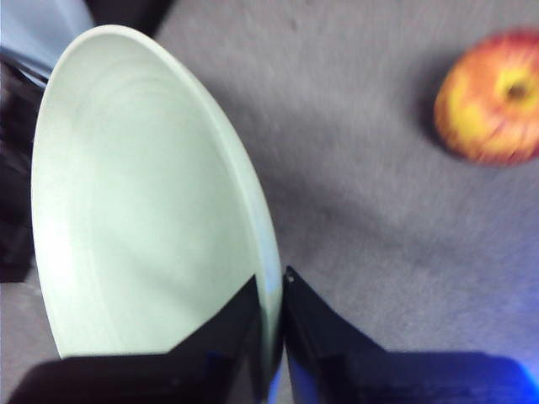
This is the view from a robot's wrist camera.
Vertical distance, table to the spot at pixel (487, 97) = 5.9 cm.
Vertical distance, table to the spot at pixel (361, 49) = 0.0 cm.
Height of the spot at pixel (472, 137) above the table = 5.0 cm.
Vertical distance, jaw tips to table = 13.4 cm.
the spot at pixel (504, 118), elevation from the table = 5.8 cm.
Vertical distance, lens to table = 26.2 cm.
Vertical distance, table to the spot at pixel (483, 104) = 5.8 cm.
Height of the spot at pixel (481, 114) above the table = 5.7 cm.
